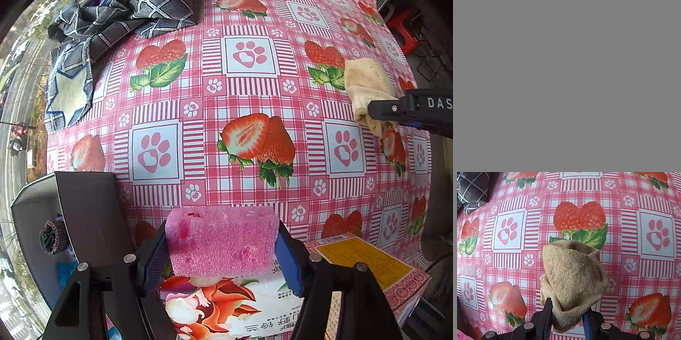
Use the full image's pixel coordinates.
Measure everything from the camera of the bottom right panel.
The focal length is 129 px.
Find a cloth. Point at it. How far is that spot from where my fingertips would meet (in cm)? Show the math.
Where the fingertips would meet: at (568, 303), depth: about 12.9 cm
Cloth: at (572, 276), depth: about 9.2 cm
Ahead = object depth - fingertip depth = 9.2 - 12.9 = -3.7 cm
Right of the fingertips: about 0.3 cm
Down from the fingertips: about -3.1 cm
Total distance = sqrt(ahead^2 + right^2 + down^2) = sqrt((-3.7)^2 + 0.3^2 + (-3.1)^2) = 4.8 cm
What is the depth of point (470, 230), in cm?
21.9
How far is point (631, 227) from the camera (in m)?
0.161
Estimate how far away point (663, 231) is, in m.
0.150
